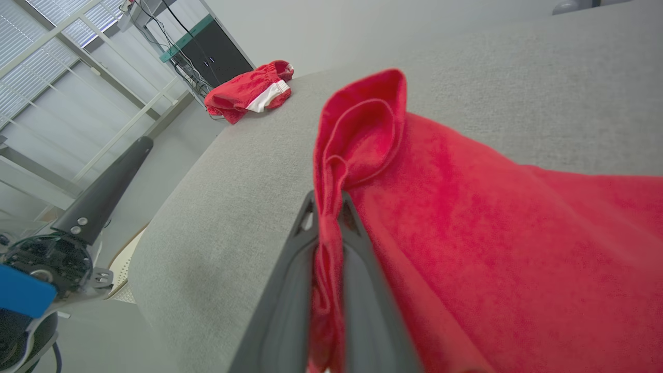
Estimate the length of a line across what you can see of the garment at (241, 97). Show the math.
True size ≈ 19.7 cm
Edges: (208, 111), (291, 77)
Size in the image = √((291 − 208)² + (111 − 77)²) = 90 px
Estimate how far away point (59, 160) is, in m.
2.095
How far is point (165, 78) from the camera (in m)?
2.507
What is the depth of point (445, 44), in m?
0.325
